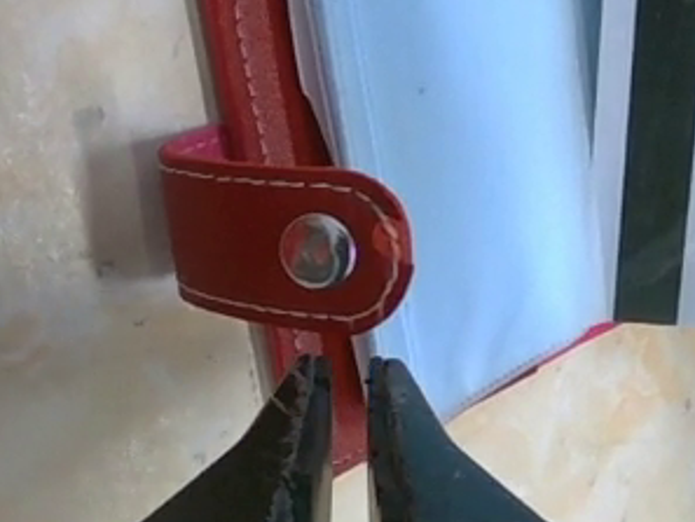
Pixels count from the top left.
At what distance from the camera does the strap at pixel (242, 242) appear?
13.8 centimeters
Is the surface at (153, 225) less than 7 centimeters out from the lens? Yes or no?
no
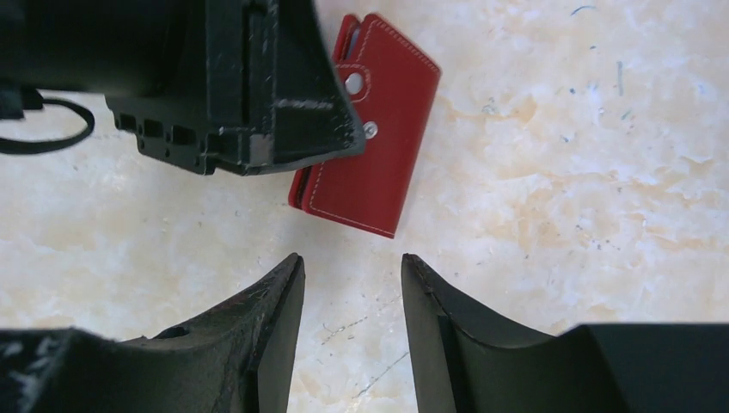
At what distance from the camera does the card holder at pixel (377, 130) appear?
19.5 centimeters
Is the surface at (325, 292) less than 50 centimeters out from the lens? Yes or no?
yes
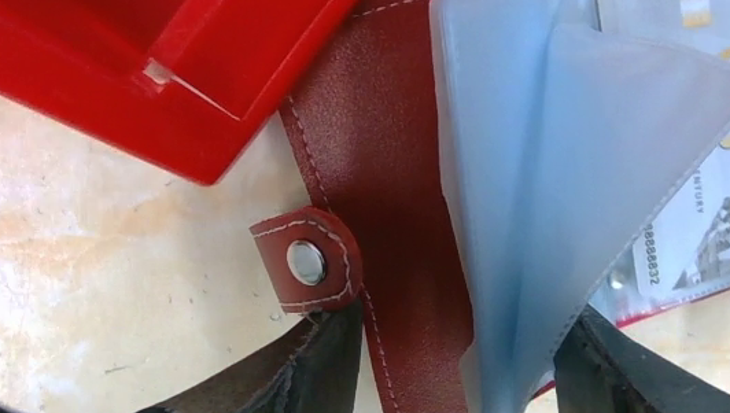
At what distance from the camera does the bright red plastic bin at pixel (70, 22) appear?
10.3 centimeters
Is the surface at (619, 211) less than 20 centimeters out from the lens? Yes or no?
yes
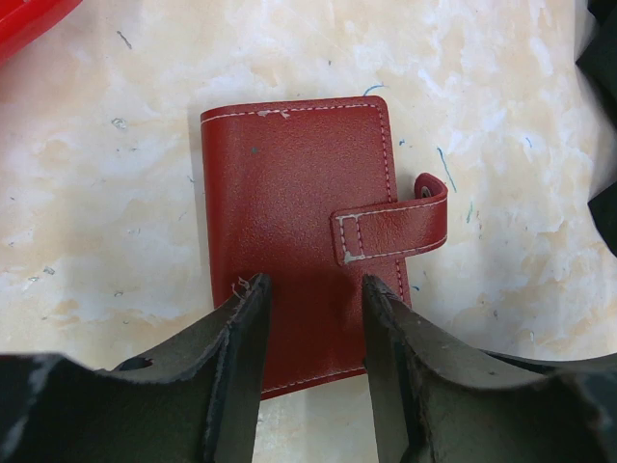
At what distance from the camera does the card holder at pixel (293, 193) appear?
14.9 centimeters
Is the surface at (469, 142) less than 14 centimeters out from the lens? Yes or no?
no
